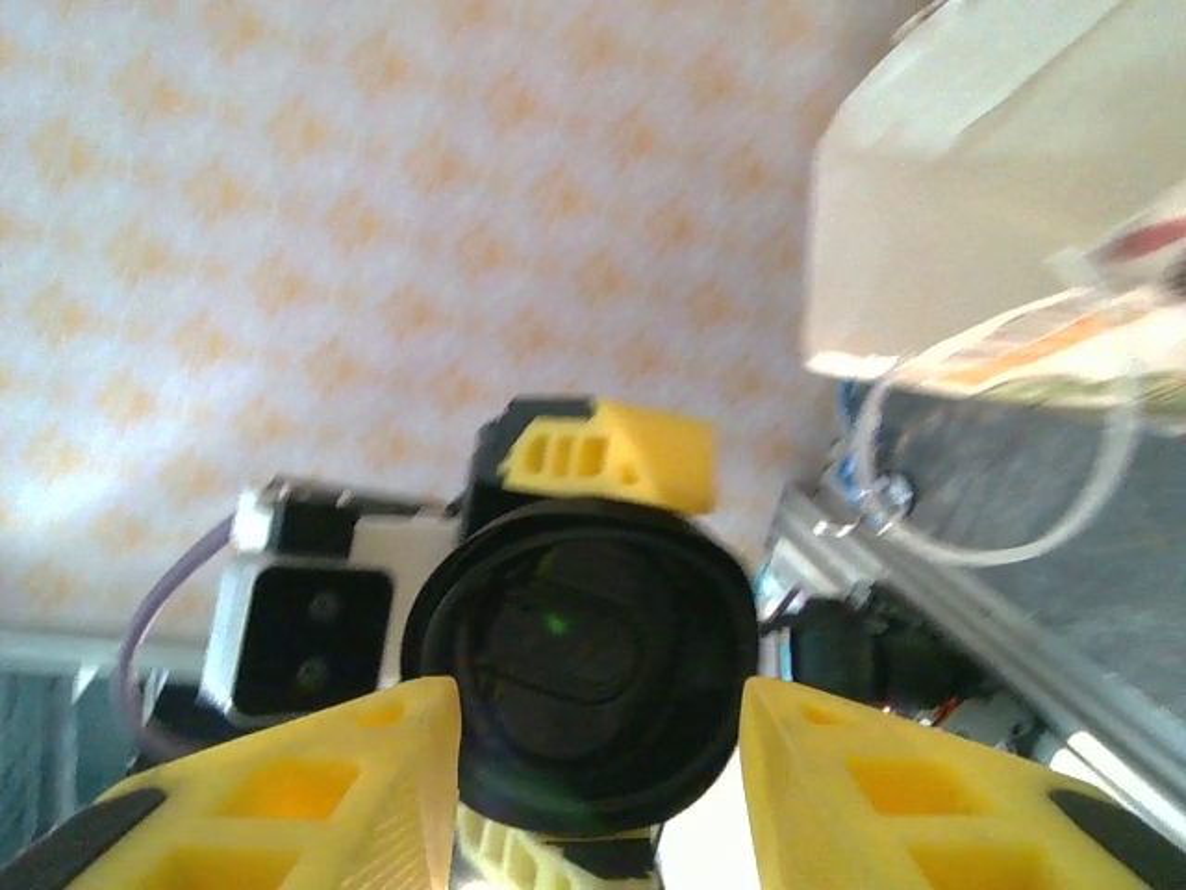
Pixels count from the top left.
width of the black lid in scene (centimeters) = 8.2
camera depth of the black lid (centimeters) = 17.4
